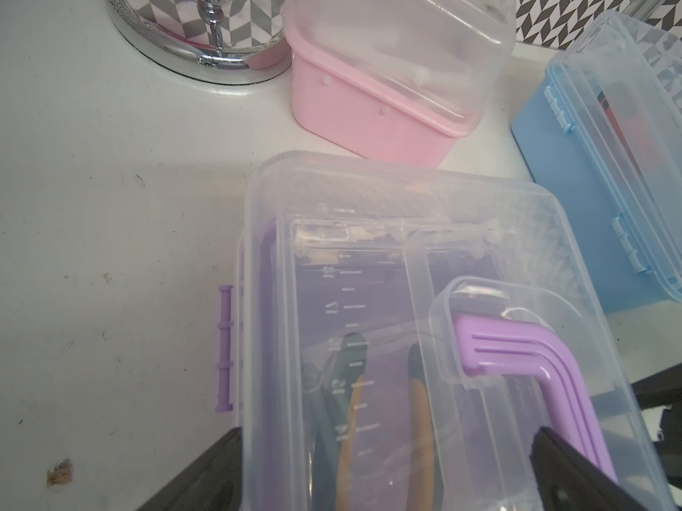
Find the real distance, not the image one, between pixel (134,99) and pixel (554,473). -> approx 0.329 metres
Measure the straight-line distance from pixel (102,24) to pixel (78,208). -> I get 0.170 metres.
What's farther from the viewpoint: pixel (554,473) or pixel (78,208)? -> Pixel (78,208) is farther.
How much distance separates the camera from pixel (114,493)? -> The depth is 0.153 metres.
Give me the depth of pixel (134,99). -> 0.250 metres, roughly.
